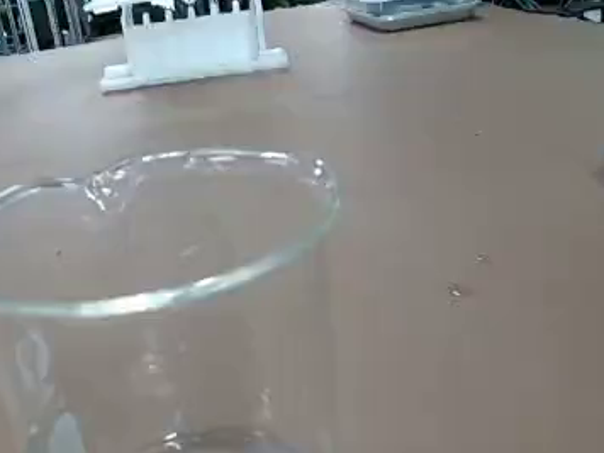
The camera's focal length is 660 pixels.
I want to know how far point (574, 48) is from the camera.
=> 694 millimeters
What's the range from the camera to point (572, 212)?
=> 339 millimeters
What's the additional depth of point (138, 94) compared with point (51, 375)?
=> 532 millimeters
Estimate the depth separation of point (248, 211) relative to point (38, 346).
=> 161 millimeters
